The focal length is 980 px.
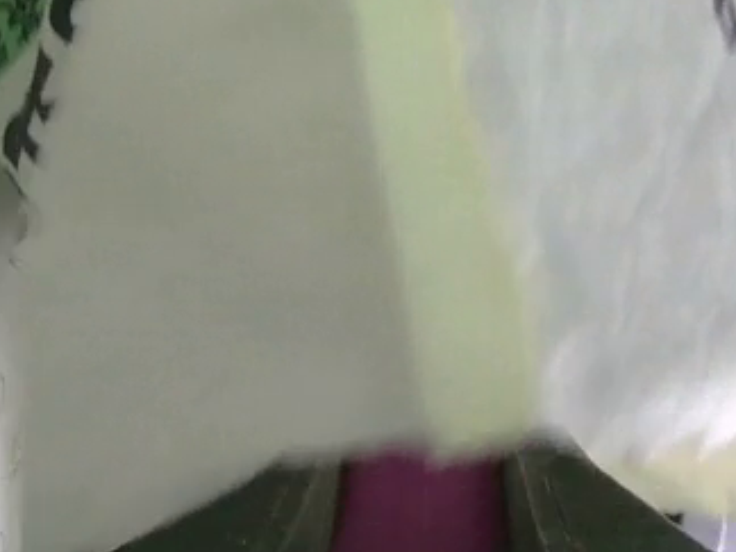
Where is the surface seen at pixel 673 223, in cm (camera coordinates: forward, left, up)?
(11.1, -3.6, 0.6)

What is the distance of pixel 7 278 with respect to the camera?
7.10 inches

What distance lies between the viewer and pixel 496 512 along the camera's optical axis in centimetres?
11.1

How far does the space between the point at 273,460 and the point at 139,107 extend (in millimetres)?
42

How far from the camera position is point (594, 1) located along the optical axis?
0.362 ft

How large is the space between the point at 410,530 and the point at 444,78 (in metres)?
0.05

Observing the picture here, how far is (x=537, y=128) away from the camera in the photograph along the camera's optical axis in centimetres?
10.6

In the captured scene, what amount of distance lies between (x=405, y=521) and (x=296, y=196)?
1.50 inches

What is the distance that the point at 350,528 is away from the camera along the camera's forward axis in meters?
0.11

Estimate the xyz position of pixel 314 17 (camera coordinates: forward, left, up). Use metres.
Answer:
(0.104, 0.005, 0.028)

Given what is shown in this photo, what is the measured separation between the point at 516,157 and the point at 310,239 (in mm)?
24

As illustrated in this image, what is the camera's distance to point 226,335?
4.23 inches

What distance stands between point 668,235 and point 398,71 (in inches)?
1.43

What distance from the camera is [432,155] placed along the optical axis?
10.3cm

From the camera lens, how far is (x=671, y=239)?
110mm

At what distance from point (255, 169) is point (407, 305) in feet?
0.07

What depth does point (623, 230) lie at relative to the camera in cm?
10.8

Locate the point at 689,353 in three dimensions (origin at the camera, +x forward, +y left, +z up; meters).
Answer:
(0.110, -0.037, -0.009)
